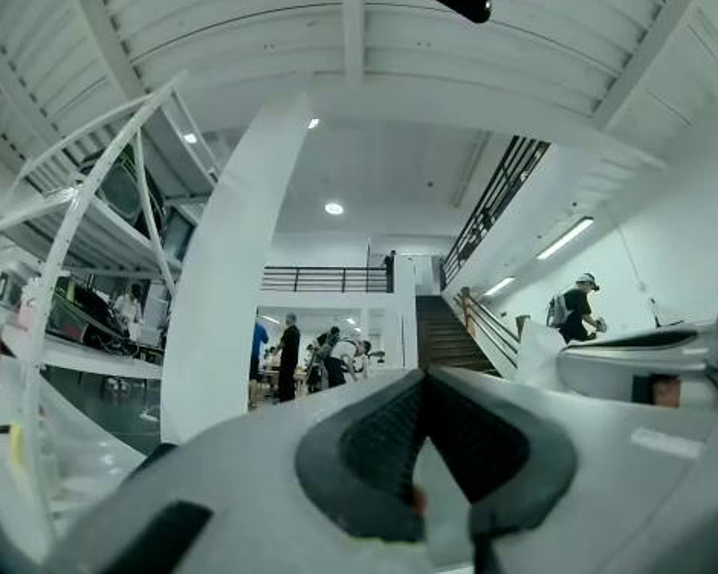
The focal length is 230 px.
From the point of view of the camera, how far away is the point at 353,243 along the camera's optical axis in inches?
286.00

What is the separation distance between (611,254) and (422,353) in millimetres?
2922

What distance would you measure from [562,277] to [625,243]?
1349mm

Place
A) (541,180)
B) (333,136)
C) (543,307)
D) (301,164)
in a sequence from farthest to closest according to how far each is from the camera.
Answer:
(301,164)
(333,136)
(543,307)
(541,180)

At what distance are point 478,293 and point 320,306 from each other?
407.4 centimetres

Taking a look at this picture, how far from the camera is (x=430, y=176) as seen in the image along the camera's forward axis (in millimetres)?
5578

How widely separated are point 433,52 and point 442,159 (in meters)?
4.629

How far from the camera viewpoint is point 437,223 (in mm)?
6751

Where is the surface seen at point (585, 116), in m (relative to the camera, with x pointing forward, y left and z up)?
(1.021, -1.867, 1.448)

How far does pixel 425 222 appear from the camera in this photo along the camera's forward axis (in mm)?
6806

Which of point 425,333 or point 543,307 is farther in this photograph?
point 543,307

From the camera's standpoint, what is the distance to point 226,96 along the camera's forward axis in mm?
1378

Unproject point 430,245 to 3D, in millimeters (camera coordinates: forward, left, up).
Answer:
(7012, -2247, 1339)

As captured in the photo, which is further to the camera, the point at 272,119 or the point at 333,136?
the point at 333,136

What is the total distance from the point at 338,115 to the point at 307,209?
6.123m

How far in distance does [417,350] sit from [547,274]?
9.960ft

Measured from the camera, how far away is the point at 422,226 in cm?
680.0

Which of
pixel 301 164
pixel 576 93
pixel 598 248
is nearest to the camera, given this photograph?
pixel 576 93

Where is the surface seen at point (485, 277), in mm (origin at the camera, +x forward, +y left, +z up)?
(4394, -2652, 169)

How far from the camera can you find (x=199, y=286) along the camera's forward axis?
79.7cm

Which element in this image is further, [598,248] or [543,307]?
[543,307]

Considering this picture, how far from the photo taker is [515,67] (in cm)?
91.5

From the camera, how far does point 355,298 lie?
6295 mm
